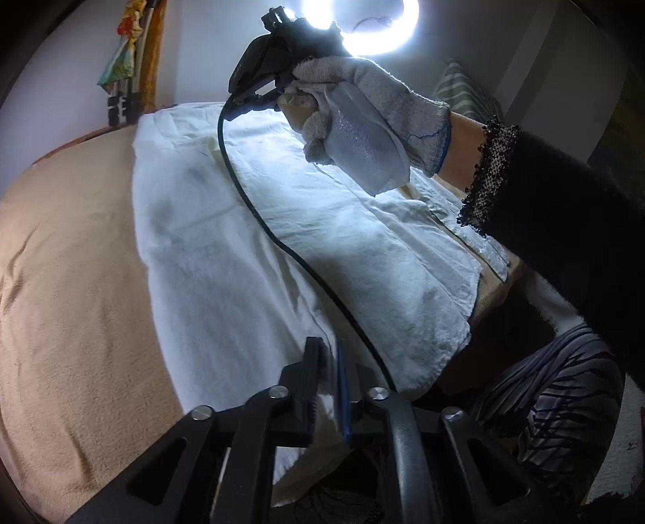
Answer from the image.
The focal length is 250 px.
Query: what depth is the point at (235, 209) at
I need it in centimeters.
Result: About 19.3 centimeters from the camera.
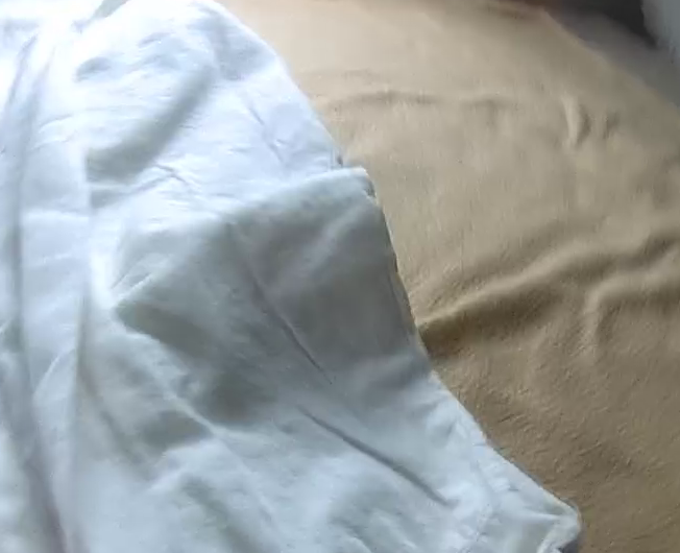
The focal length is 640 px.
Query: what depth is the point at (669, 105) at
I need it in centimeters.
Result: About 45.1 centimeters from the camera.
